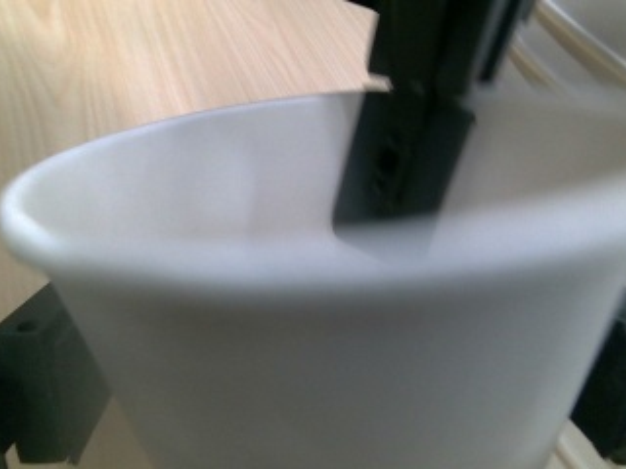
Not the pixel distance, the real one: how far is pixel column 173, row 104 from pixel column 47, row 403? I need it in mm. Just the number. 218
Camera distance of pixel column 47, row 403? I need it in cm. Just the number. 6.2
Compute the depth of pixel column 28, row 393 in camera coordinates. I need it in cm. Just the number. 6.2
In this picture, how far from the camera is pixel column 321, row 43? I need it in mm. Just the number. 405
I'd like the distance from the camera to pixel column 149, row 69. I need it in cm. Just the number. 25.8
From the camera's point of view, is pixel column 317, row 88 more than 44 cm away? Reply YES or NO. NO
